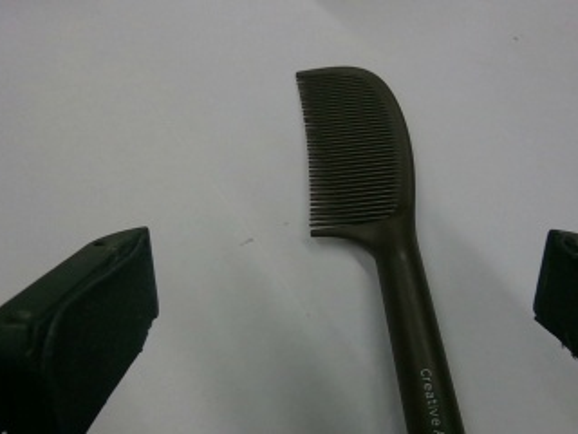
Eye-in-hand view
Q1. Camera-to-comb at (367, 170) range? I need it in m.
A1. 0.182

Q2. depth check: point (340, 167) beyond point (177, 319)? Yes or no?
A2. yes

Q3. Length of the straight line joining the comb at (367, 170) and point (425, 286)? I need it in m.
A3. 0.060

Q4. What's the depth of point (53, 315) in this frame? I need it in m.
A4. 0.058

